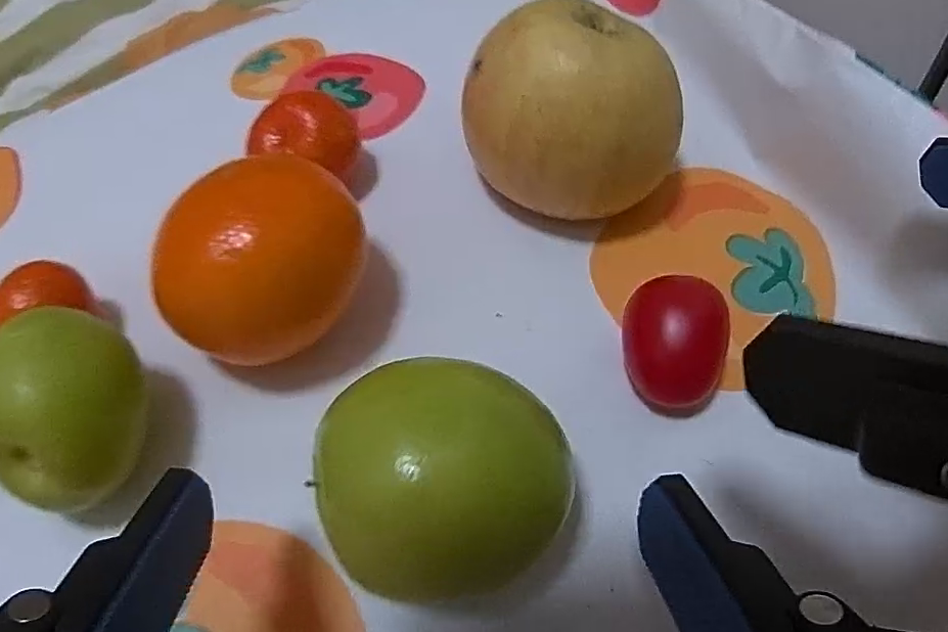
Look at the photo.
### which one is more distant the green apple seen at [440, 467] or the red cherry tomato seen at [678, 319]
red cherry tomato

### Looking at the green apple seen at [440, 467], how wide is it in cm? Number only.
5.1

